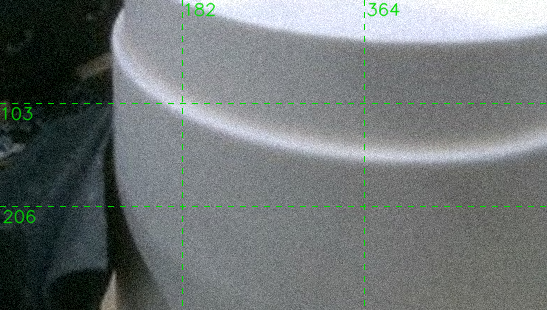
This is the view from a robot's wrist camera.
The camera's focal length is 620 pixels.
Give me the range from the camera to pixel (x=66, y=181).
7.6 centimeters
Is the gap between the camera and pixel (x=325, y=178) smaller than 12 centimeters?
Yes
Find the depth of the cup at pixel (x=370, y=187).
5.7 centimeters
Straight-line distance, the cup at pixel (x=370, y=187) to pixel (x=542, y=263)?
2.5 centimeters
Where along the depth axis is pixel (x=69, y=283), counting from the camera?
7.1 centimeters
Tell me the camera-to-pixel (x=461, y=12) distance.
7.5 centimeters
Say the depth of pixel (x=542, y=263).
6.8 centimeters
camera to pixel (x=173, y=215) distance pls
6.7 centimeters
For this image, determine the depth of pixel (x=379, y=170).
5.6 centimeters
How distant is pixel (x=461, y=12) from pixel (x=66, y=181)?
5.3 centimeters
